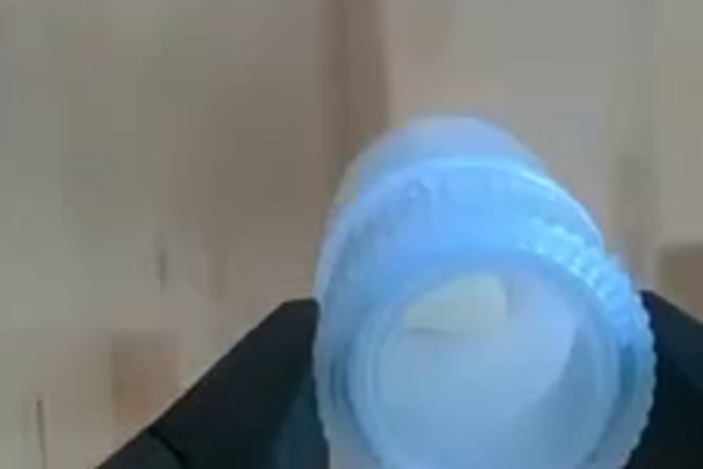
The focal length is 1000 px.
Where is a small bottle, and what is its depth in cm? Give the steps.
Location: (485, 331)
Opposite edges: (319, 327), (649, 327)
Size in the image = 649 - 319 = 330 px
Actual size ≈ 2.9 cm
Depth = focal length · actual size / size in the image = 1000 · 2.9 / 330 = 8.8 cm
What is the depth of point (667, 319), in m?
0.097
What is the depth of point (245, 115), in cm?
17.6
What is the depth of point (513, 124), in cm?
16.9
